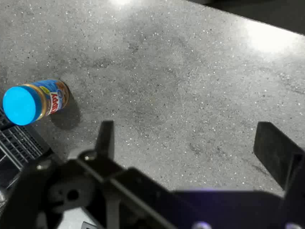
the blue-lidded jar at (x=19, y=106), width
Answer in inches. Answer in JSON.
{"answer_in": 2.9}
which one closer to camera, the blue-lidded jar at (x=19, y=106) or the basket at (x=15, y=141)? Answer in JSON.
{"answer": "blue-lidded jar"}
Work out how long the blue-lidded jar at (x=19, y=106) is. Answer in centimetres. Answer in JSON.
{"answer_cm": 14.6}
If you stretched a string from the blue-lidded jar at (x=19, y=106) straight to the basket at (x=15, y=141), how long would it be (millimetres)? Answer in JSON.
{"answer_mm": 119}
